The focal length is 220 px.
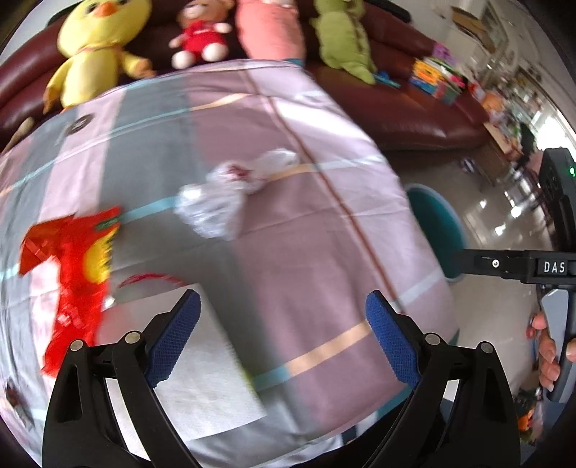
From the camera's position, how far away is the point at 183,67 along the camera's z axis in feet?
1.692

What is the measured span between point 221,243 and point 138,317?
0.112 meters

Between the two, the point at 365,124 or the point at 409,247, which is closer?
the point at 409,247

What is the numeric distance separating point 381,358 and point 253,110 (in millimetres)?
414

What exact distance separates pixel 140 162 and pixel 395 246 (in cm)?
36.4

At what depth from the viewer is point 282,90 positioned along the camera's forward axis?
1.287 ft

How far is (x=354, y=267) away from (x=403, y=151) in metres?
0.782

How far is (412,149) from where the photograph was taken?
769 millimetres

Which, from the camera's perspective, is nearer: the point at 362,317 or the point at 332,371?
the point at 332,371

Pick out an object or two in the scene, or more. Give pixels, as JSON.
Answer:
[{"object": "red wrapper", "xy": [75, 259]}]

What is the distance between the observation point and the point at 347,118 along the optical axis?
362 millimetres

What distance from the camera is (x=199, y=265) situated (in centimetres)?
20.5

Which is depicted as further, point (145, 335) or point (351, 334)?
point (351, 334)

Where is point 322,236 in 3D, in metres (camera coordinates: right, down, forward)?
(0.045, 0.003, 0.244)

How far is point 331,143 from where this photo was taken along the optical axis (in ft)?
1.090

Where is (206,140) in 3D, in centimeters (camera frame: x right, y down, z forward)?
(-11.0, -13.7, 29.4)

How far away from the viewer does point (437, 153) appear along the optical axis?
935mm

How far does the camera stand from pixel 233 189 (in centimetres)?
22.2
